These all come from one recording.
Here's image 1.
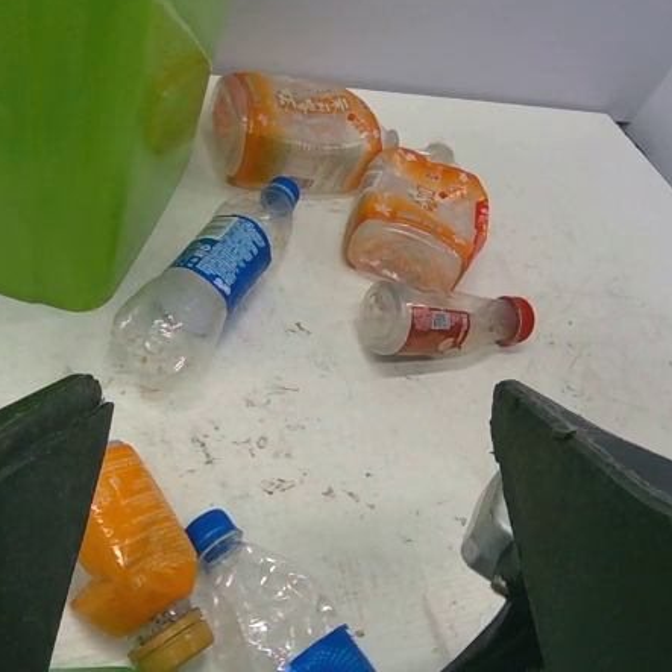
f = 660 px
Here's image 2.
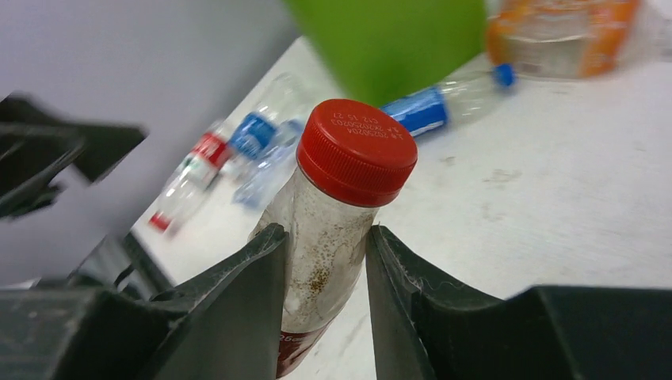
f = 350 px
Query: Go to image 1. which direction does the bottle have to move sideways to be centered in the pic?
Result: right
